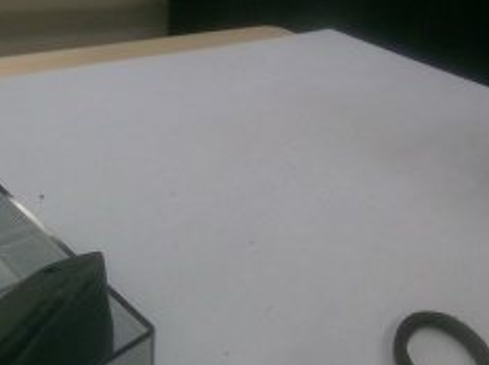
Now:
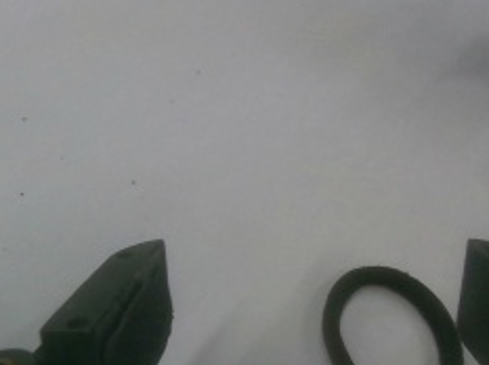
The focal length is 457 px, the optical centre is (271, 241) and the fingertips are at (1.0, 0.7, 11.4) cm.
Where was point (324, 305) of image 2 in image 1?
[395, 334]
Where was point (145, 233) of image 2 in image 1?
[246, 279]
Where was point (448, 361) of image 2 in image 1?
out of view
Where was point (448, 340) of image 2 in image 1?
out of view
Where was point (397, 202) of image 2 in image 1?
[448, 268]
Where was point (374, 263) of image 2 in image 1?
[432, 309]
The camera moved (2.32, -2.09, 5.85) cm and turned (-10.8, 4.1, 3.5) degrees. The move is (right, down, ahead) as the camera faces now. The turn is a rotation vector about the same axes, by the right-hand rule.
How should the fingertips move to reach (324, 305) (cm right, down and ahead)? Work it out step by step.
Match in image 1: (395, 334)
Lens distortion: small
Without the rotation = (395, 334) rotated by (10.8, -4.1, -3.5) degrees = (361, 239)
Disparity in y = 239 − 305 = -66 px
Pixels from centre = 239 − 241 = -2 px
Depth = (focal length × move down − pixels from centre × move ahead) ÷ disparity = (457 × (-2.09) − (-2) × 5.85) ÷ (-66) = (-955.13 − (-11.7)) ÷ (-66) = -943.43 ÷ (-66) = 14.3 cm
Right of the camera = (x − centre x) × depth ÷ focal length = (324 − 271) × 14.3 ÷ 457 = 1.7 cm
Down from the camera = (y − centre y) × depth ÷ focal length = (305 − 241) × 14.3 ÷ 457 = 2.0 cm
Offset = (right, down, depth) − fingertips = (1.7, 2.0, 14.3) − (1.0, 0.7, 11.4) = (0.7, 1.3, 2.9) cm
Between the fingers? no
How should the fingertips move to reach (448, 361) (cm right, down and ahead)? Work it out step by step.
Match in image 1: out of view, so can't triangulate
Depth by eye ≈ 14.1 cm
Right of the camera = (x − centre x) × depth ÷ focal length = (448 − 271) × 14.1 ÷ 457 = 5.5 cm
Down from the camera = (y − centre y) × depth ÷ focal length = (361 − 241) × 14.1 ÷ 457 = 3.7 cm
Offset = (right, down, depth) − fingertips = (5.5, 3.7, 14.1) − (1.0, 0.7, 11.4) = (4.5, 3.0, 2.7) cm
Between the fingers? no
